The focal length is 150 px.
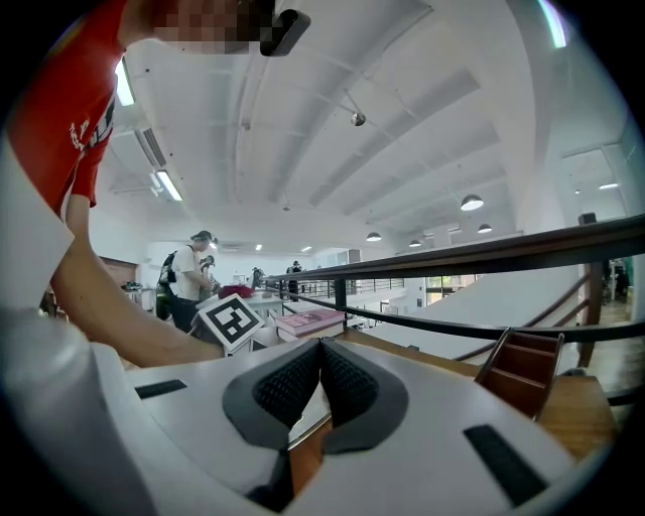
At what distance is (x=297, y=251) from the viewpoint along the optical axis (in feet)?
19.01

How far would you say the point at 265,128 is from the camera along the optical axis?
214.0 centimetres

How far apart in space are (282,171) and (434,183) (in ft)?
14.14

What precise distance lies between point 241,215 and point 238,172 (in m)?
1.67

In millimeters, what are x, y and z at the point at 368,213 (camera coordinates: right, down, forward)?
(1758, -1797, 5594)

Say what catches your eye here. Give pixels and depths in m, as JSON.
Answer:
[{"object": "railing", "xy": [454, 271], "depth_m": 0.332}]

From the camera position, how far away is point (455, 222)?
4857 mm

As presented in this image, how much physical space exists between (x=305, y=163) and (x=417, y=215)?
4.87 metres

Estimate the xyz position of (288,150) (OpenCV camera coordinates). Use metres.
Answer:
(-0.726, -2.334, 2.809)

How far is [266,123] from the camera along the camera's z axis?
2.04 meters

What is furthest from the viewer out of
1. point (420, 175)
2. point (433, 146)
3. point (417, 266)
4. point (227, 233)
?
point (227, 233)

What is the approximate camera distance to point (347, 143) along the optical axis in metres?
2.78

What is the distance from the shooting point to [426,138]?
2.34 m

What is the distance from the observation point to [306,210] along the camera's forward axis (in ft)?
16.91

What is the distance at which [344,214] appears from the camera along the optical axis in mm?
5626

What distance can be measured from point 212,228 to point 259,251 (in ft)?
5.84

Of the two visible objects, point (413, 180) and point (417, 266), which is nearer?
point (417, 266)

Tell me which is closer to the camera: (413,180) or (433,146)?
(433,146)
